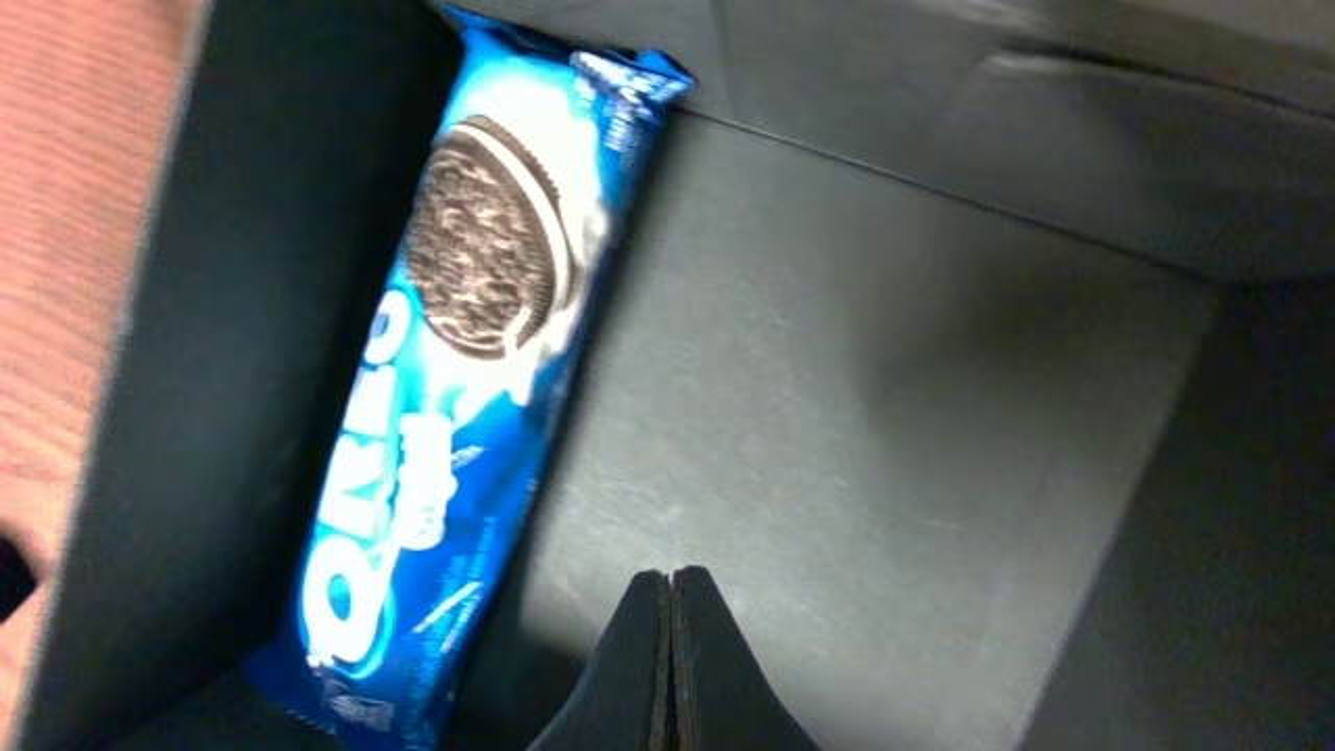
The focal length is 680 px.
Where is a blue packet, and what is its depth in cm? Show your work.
Location: (557, 107)
Endpoints: (361, 357), (557, 416)
Size in pixels = sqrt((557 - 361)^2 + (416 - 357)^2) = 205 px
Physical size ≈ 4.5 cm
Depth = focal length * physical size / size in pixels = 680 * 4.5 / 205 = 14.9 cm
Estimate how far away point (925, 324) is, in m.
0.17
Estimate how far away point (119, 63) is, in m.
0.20
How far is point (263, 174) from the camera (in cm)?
12.5
